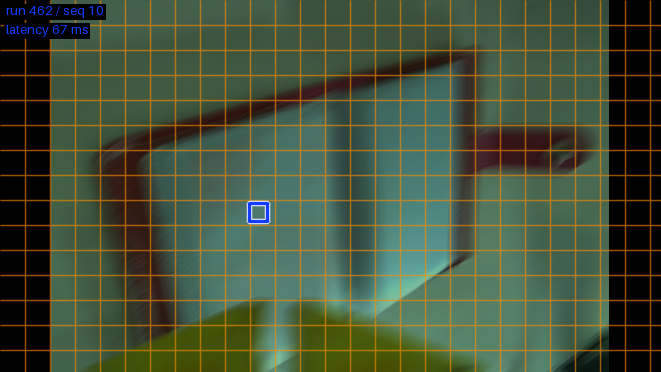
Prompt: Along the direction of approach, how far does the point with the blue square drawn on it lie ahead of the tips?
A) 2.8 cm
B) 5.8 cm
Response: B

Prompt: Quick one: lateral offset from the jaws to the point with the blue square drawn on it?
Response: left 0.6 cm

